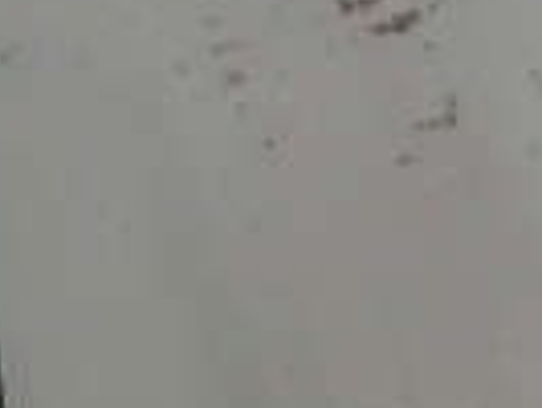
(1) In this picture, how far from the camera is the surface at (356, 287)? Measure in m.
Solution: Approx. 0.266 metres.
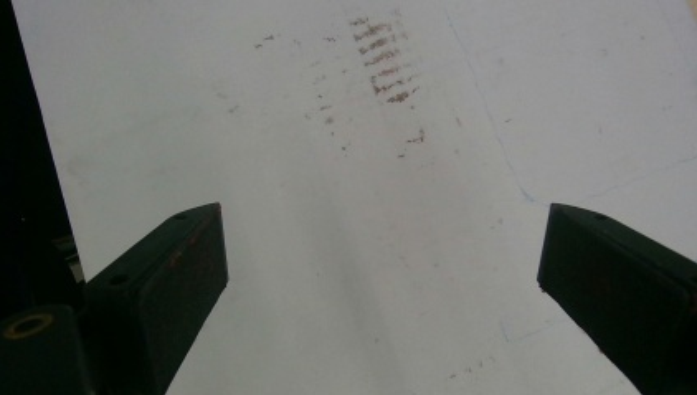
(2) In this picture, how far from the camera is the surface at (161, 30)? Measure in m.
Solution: Approx. 0.256 metres.
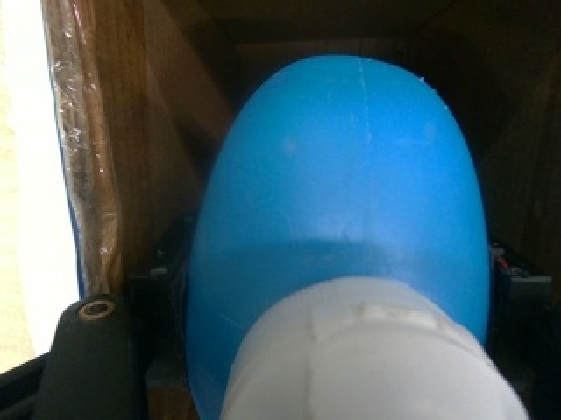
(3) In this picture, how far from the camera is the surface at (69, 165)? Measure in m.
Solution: Approx. 0.066 metres.
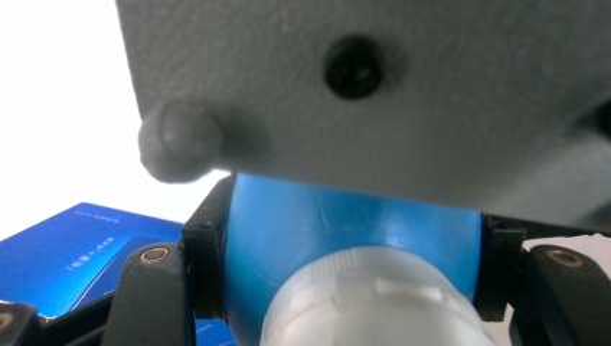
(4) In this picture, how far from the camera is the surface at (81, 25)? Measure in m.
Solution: Approx. 0.304 metres.
